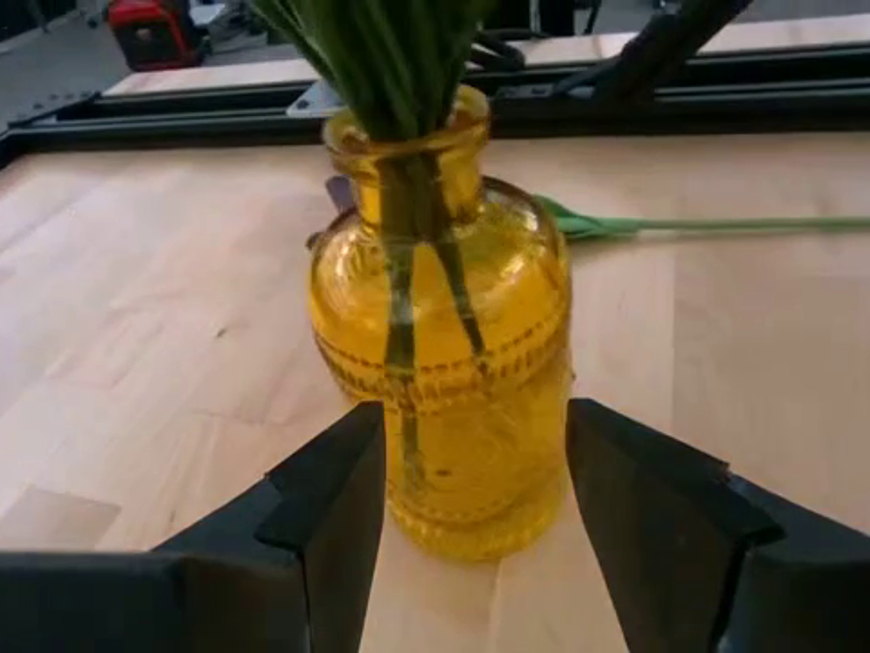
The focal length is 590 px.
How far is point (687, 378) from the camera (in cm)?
21.1
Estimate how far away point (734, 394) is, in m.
0.202
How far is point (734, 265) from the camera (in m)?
0.250
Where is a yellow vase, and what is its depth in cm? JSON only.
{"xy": [439, 283], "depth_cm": 12.2}
